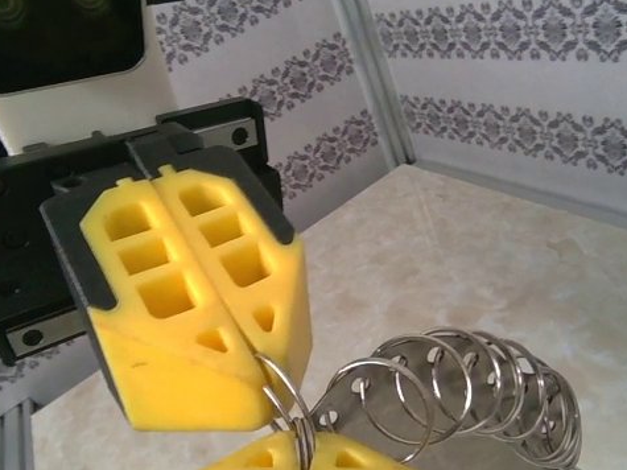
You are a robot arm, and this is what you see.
The 3D distance between the spot at 308,95 and the spot at 419,74 comes to 0.174m.
The 3D distance between the spot at 374,280 and the spot at 528,77 comes to 0.309m.
The 3D distance between the spot at 12,29 and the spot at 75,144 comes to 0.033m.
The spot at 75,144 sits 0.139m from the camera.
As far as I can tell, the spot at 308,95 is 0.840m from the camera.
The distance between the camera and the spot at 419,74 comes out to 0.807m.
Seen from the camera, the spot at 566,366 lies at a depth of 0.465m.
The distance from the camera to the spot at 374,280 is 0.675m.
